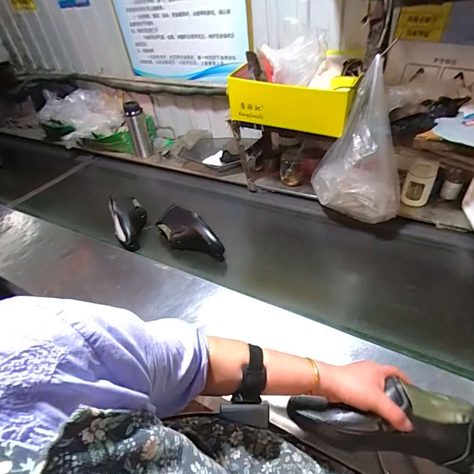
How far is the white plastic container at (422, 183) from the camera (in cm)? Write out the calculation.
Opposite edges: (427, 161), (411, 207)
True span ≈ 14.6 cm
Span in the image = √((427 - 411)² + (207 - 161)²) = 49 px
Focal length ≈ 310 px
Depth = focal length · true span / span in the image = 310 · 14.6 / 49 = 92.4 cm
